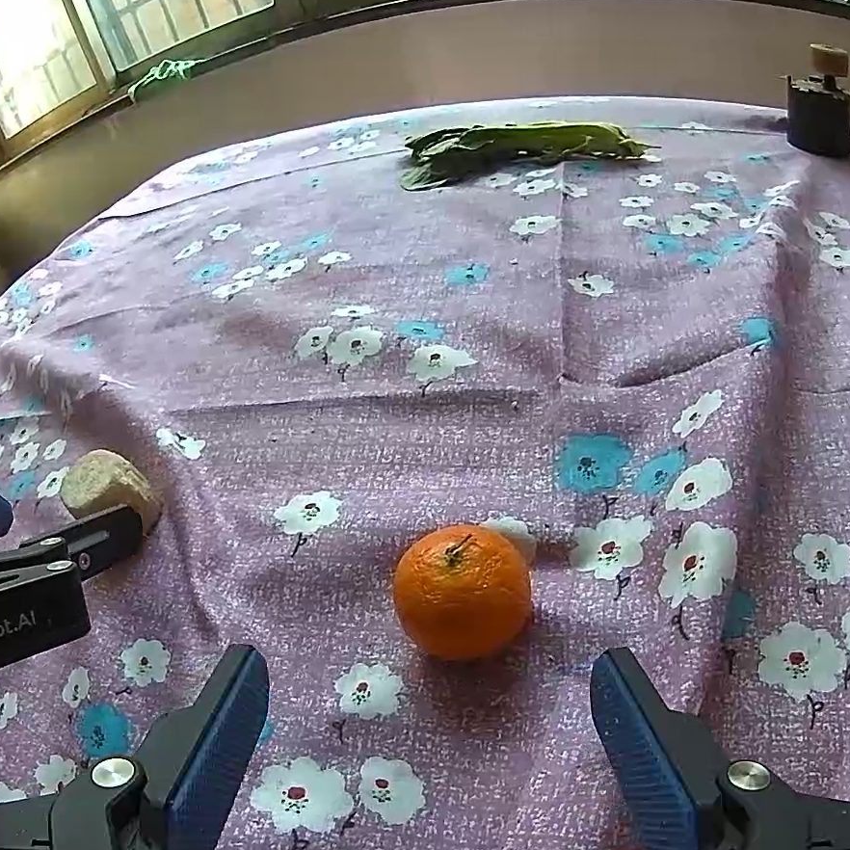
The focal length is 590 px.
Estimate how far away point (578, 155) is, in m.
0.366
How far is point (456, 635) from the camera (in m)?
0.147
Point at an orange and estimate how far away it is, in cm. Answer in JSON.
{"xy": [460, 589], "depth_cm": 14.5}
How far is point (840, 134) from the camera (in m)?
0.309
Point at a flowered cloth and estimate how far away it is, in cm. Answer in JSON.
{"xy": [808, 437], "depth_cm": 17.9}
